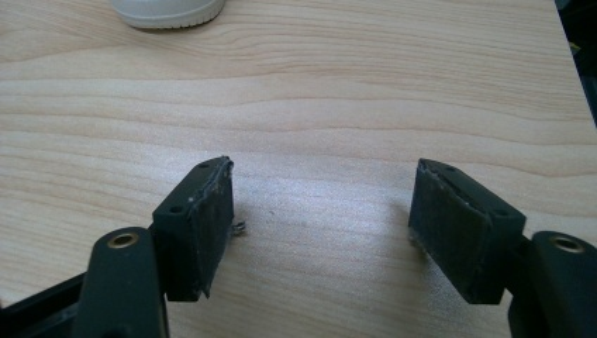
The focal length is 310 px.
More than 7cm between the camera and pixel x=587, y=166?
yes
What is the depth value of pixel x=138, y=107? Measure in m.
0.129m
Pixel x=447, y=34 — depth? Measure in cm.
15.4cm
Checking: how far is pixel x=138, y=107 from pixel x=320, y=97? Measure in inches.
3.1in
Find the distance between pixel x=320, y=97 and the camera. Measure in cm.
13.3cm
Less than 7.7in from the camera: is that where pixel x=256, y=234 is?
yes
